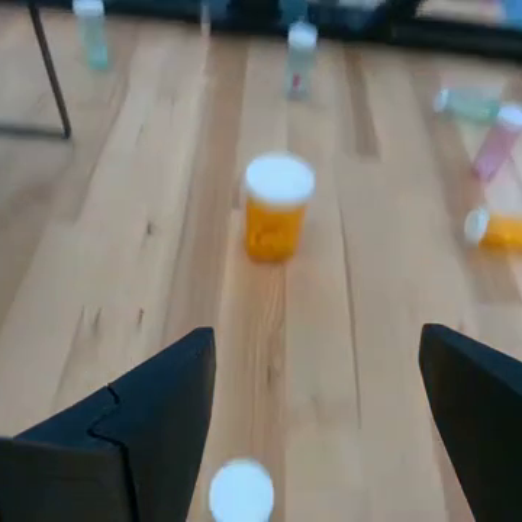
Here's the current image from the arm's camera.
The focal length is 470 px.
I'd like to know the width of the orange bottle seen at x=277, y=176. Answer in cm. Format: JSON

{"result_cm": 3.7}

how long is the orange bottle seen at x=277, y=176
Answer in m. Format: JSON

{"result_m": 0.075}

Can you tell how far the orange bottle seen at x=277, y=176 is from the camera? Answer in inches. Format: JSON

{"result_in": 11.9}

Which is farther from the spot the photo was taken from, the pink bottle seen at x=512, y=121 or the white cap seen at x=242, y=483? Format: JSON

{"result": "pink bottle"}

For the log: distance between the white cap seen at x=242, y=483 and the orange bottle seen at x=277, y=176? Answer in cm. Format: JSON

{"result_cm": 18.5}

